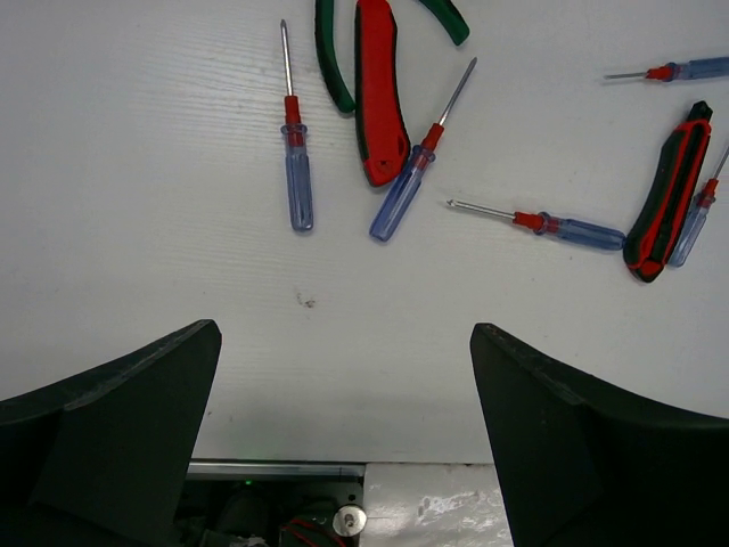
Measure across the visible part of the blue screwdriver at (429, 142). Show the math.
Physical size: about 16.5 cm
Opposite edges: (375, 239), (476, 60)
Apparent size = sqrt((476 - 375)^2 + (239 - 60)^2) = 206 px
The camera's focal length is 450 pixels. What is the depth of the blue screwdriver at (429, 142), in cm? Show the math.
Distance = focal length * physical size / apparent size = 450 * 16.5 / 206 = 36.0 cm
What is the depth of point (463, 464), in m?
0.398
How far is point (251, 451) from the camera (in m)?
0.372
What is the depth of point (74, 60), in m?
0.321
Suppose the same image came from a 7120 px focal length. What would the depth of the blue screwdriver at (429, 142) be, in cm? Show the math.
Distance = focal length * physical size / apparent size = 7120 * 16.5 / 206 = 570.3 cm
